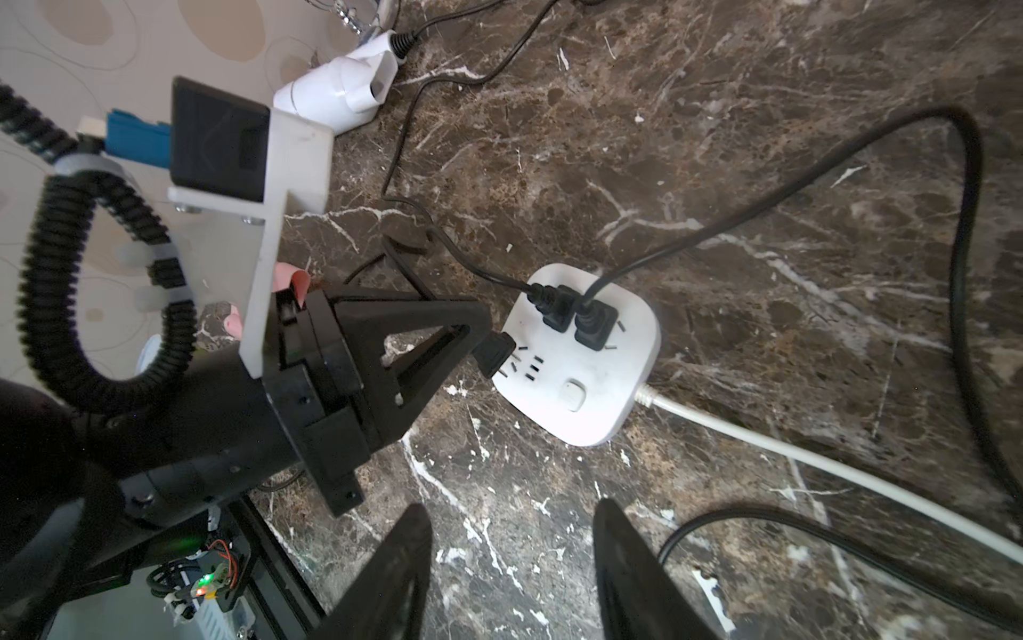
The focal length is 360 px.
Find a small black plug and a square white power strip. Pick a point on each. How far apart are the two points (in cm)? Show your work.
Small black plug: pixel (492, 352), depth ≈ 21.3 cm
Square white power strip: pixel (570, 385), depth ≈ 22.4 cm
Difference in the image plane ≈ 5.3 cm
Depth difference = 22.4 - 21.3 = 1.1 cm
Distance = √(difference in the image plane² + depth difference²) = √(5.3² + 1.1²) = 5.4 cm
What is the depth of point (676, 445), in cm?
21.9
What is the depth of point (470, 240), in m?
0.332
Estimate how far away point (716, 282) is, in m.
0.228
